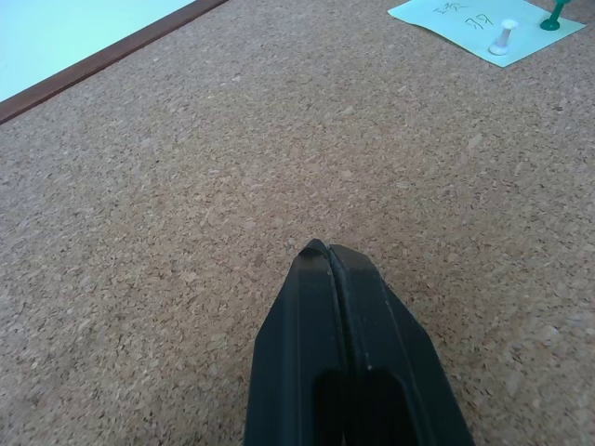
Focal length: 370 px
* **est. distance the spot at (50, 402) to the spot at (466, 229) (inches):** 5
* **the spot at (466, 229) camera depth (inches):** 4
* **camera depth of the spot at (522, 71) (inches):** 6
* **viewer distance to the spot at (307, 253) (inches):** 4
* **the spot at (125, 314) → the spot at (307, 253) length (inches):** 2
